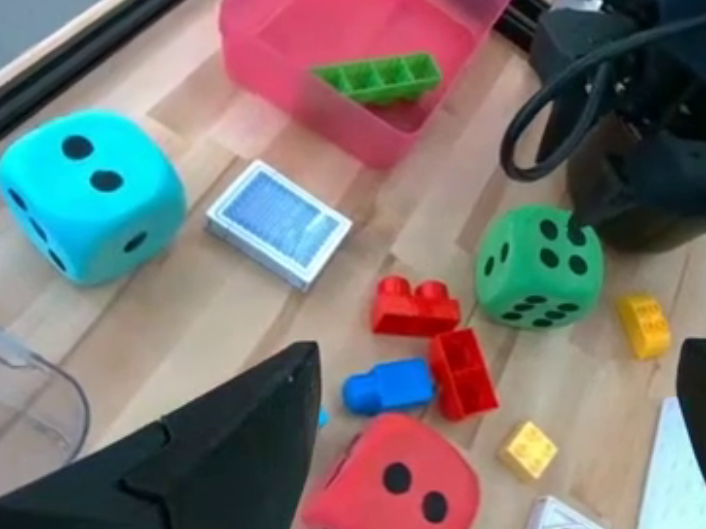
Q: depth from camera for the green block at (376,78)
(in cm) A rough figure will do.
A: It's 55cm away.
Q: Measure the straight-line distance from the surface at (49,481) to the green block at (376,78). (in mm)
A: Straight line: 522mm.
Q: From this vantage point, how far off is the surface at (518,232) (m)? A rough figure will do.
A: It's roughly 0.48m from the lens.
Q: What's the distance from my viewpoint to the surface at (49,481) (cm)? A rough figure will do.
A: Close to 7cm.
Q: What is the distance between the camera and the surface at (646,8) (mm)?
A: Roughly 320mm from the viewpoint.
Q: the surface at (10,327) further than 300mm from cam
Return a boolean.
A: True
